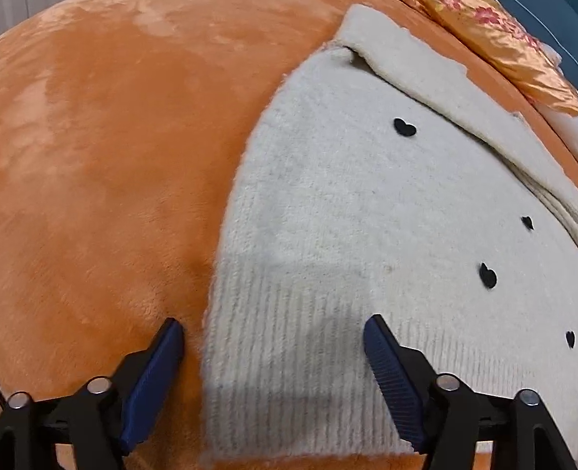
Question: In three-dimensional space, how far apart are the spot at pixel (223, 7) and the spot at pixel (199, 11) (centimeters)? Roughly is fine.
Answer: 3

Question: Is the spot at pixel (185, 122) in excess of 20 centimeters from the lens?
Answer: No

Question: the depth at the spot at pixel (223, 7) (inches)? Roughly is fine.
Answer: 10

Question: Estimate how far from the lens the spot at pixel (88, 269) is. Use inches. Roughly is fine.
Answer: 4

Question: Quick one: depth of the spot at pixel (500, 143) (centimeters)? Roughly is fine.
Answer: 28

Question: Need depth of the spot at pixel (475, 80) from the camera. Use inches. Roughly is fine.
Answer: 18

